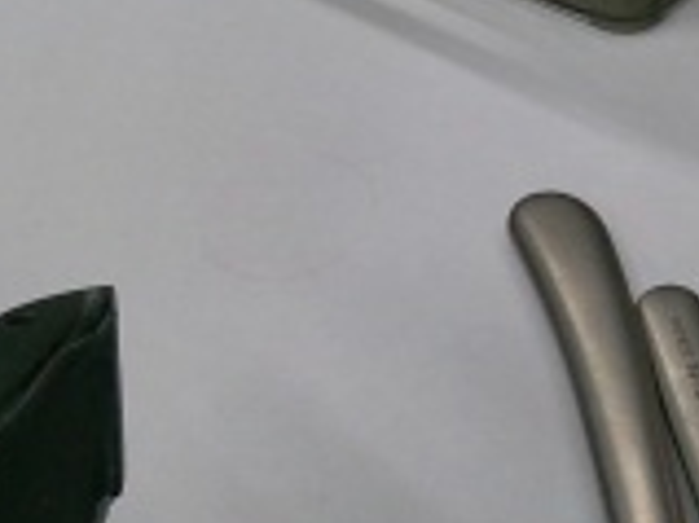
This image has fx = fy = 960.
How far does the spot at <243, 37> lie from the point of view of this shot?
10.3 in
distance camera the spot at <257, 239>
8.1 in
Please compute the straight-line distance between the spot at <529, 446> and the spot at <257, 239>.
3.0 in
Would you say the spot at <538, 54> lies more than 6.3 in from where the camera is?
Yep
